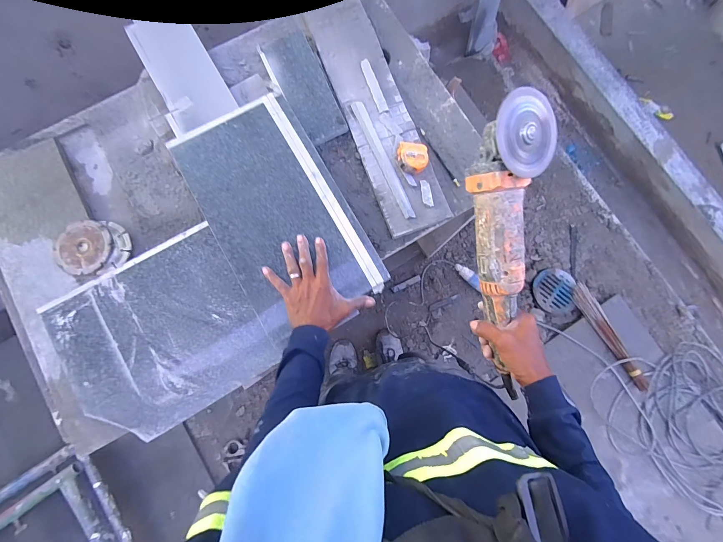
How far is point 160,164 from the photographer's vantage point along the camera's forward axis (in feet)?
2.21

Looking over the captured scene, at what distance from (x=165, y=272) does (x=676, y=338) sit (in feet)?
6.11

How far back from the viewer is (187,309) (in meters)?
0.60

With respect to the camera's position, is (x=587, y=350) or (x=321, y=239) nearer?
(x=321, y=239)

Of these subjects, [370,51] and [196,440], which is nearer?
[370,51]

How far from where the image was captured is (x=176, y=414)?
579 millimetres

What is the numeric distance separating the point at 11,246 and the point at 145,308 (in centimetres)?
28.6

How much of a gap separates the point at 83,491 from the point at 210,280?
1.11 meters

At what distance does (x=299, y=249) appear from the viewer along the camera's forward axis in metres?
0.60

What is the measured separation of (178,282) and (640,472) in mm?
1729

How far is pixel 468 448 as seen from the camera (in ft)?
0.92

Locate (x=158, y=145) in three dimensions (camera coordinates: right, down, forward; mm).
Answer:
(-410, -254, 668)

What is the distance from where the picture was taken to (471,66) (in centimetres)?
161.7

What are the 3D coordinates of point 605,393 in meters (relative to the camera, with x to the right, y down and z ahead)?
(0.975, 0.490, 1.321)

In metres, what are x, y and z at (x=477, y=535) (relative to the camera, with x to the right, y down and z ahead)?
(0.066, 0.149, 0.187)

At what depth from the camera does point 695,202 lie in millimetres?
1475

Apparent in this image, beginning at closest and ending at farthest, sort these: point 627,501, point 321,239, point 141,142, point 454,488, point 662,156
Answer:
point 454,488 < point 321,239 < point 141,142 < point 627,501 < point 662,156

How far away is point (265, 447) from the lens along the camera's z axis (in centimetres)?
23.0

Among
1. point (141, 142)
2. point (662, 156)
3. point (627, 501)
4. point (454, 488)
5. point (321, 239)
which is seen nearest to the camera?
point (454, 488)

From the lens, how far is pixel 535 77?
1688mm

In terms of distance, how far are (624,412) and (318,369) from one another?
142.5 centimetres

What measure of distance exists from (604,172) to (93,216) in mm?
2096

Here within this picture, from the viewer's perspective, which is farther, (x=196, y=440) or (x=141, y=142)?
(x=196, y=440)
